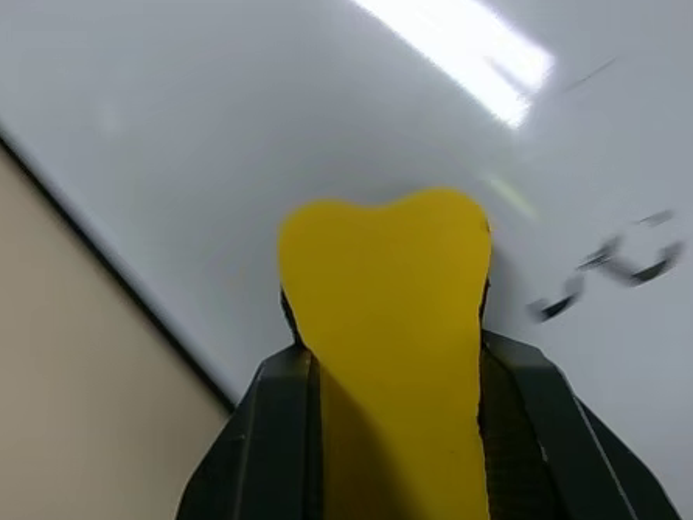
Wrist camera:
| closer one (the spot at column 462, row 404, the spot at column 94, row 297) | the spot at column 462, row 404 |
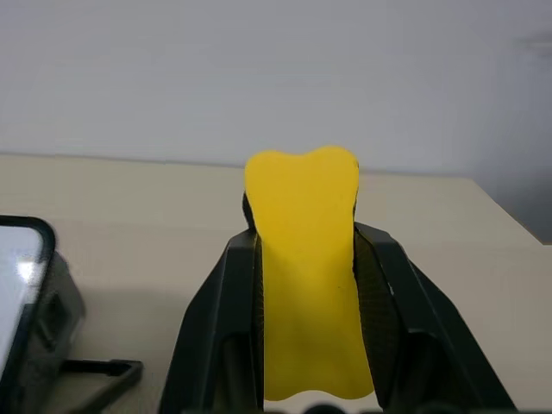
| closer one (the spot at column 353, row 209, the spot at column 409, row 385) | the spot at column 409, row 385 |
